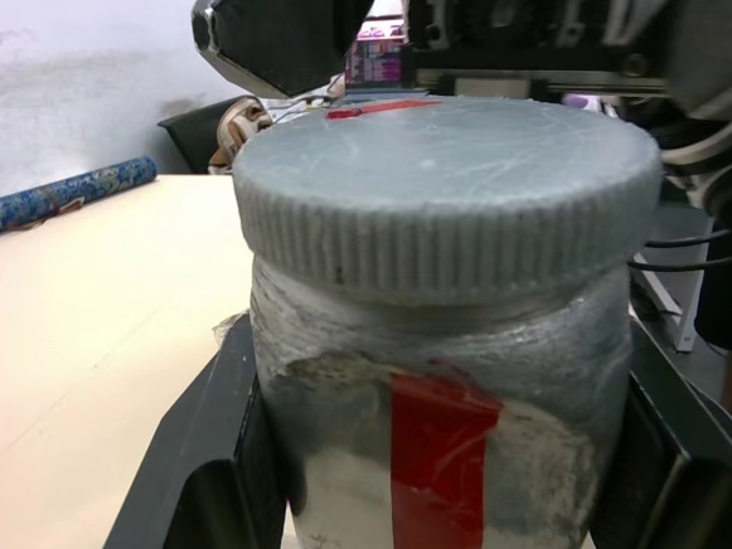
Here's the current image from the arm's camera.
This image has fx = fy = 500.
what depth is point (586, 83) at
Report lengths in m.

~0.111 metres

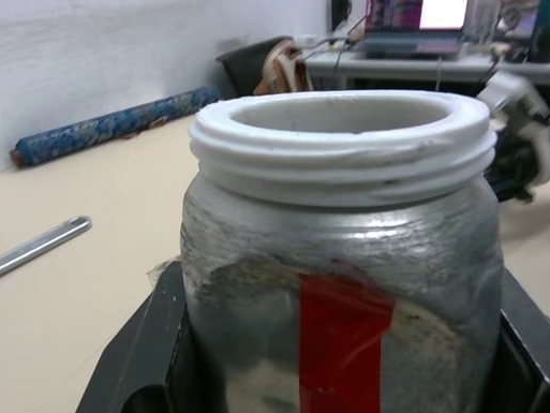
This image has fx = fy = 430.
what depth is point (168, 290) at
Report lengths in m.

~0.073 metres

